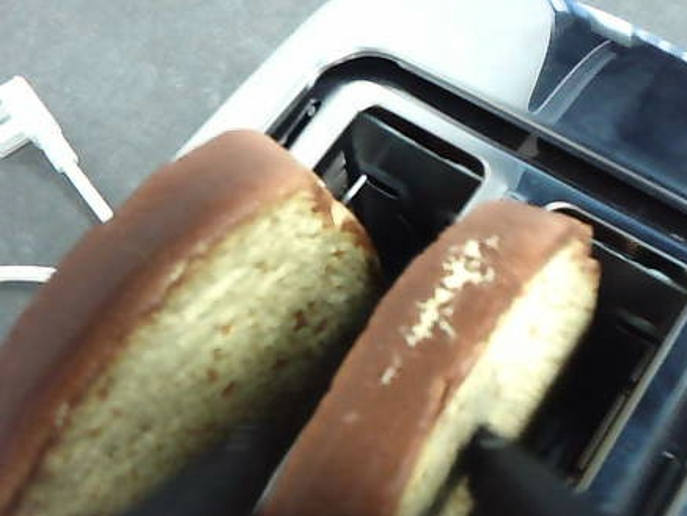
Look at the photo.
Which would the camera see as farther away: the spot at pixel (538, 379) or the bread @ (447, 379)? the spot at pixel (538, 379)
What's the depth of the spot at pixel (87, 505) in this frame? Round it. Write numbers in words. five inches
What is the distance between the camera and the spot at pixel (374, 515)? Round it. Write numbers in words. four inches
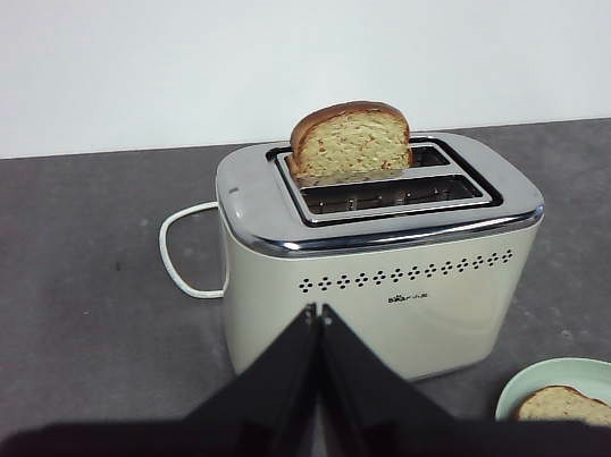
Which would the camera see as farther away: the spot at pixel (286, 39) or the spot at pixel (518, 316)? the spot at pixel (286, 39)
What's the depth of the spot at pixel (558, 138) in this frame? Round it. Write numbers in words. thirty-six inches
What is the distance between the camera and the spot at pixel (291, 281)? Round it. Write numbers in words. fourteen inches
